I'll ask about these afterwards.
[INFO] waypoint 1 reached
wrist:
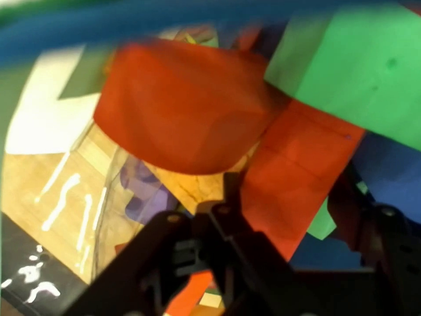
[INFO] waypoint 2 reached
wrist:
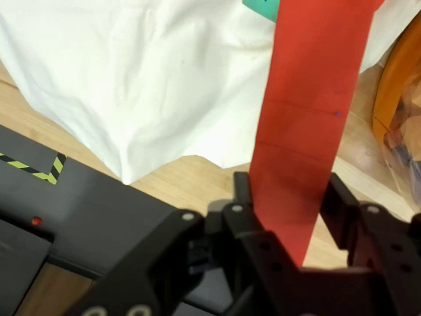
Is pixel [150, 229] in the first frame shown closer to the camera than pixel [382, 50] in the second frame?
yes
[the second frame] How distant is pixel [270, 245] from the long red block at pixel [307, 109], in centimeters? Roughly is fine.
7 cm
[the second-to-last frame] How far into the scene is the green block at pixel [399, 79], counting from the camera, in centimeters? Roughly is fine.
10 cm
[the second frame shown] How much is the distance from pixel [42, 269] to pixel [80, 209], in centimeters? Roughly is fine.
53 cm
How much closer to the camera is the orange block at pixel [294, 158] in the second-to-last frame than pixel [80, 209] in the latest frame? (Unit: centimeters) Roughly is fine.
197 cm
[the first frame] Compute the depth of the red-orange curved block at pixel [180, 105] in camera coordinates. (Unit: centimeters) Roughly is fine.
11 cm
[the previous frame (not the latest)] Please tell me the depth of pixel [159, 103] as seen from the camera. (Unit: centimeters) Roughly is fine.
11 cm
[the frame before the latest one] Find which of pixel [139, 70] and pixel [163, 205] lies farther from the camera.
pixel [163, 205]
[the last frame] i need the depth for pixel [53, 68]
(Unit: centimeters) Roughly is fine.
30 cm
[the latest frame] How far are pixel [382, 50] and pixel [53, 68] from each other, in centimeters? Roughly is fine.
28 cm
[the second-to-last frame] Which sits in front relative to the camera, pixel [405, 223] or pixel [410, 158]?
pixel [405, 223]
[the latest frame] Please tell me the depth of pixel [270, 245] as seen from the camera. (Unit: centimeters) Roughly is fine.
9 cm
